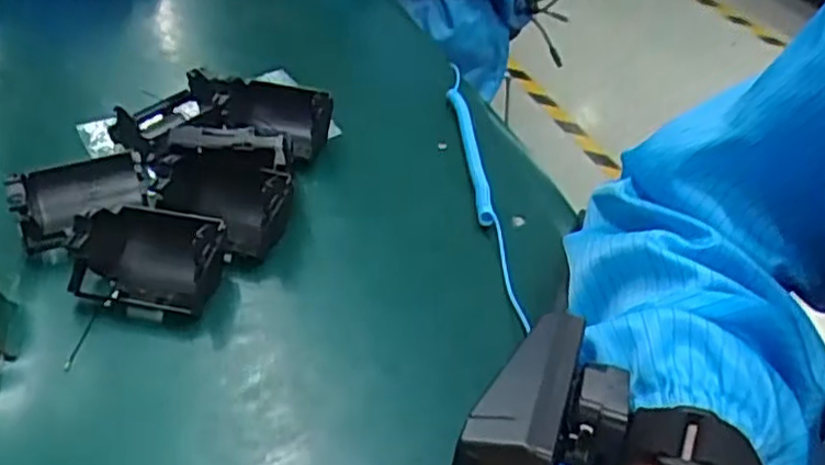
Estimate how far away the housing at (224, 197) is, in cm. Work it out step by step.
Opposite edges: (156, 202), (291, 202)
Actual size ≈ 7.7 cm
Size in pixels = 291 - 156 = 135 px
Focal length ≈ 740 px
Distance = focal length × actual size / size in pixels = 740 × 7.7 / 135 = 42.2 cm
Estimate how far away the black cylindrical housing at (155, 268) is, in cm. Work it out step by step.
Opposite edges: (67, 248), (222, 268)
Actual size ≈ 8.3 cm
Size in pixels = √((222 - 67)² + (268 - 248)²) = 156 px
Distance = focal length × actual size / size in pixels = 740 × 8.3 / 156 = 39.4 cm
